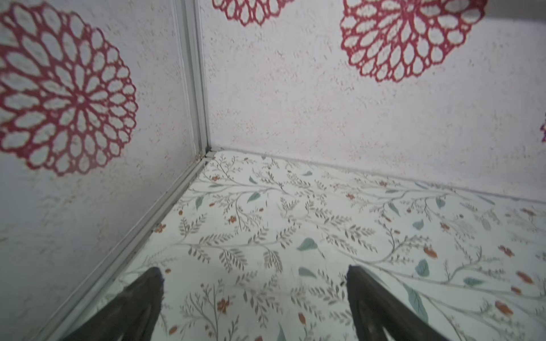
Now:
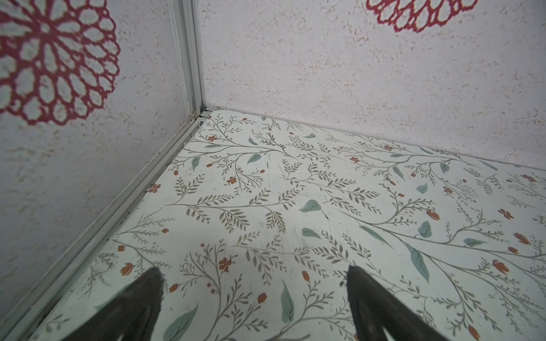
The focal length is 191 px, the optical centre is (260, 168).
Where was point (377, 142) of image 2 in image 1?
[372, 178]
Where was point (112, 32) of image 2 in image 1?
[132, 95]
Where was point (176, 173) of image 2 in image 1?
[180, 213]
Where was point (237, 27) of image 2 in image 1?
[239, 81]
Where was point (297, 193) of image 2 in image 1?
[294, 231]
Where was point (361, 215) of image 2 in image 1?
[357, 253]
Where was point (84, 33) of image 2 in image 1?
[110, 99]
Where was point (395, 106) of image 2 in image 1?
[386, 144]
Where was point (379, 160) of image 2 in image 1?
[374, 196]
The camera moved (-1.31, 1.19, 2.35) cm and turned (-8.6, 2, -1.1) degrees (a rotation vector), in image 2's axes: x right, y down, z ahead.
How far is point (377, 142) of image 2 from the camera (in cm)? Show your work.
Match in image 1: (372, 178)
Lens distortion: small
Corrected for the turn = (372, 178) rotated by (8.6, -2, 1.1) degrees = (364, 151)
Disparity in x = 364 − 377 = -13 px
Pixels from centre = 364 − 260 = 104 px
Depth = (focal length × move right − pixels from centre × move ahead) ÷ disparity = (191 × (-1.31) − 104 × 2.35) ÷ (-13) = (-250.21 − 244.4) ÷ (-13) = -494.61 ÷ (-13) = 38.0 cm
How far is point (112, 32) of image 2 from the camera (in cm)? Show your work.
Match in image 1: (132, 95)
Lens distortion: small, but non-square pixels can throw off triangulation
Depth by eye ≈ 25.1 cm
